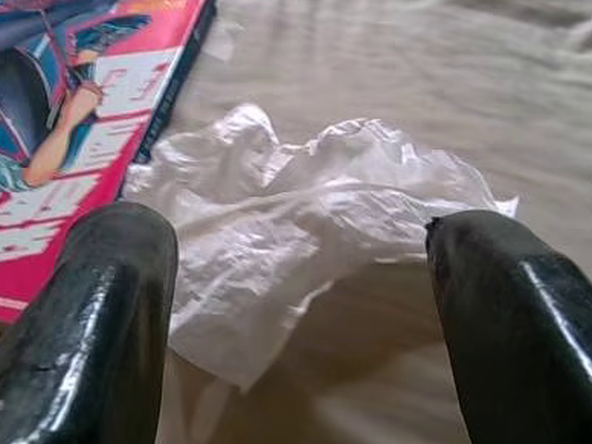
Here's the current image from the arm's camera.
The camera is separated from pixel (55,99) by 29.3 centimetres.
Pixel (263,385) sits 23.4 centimetres from the camera.
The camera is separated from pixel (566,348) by 6.1 centimetres.
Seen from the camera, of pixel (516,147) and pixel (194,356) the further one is pixel (516,147).
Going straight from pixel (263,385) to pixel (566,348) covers 18.4 centimetres.
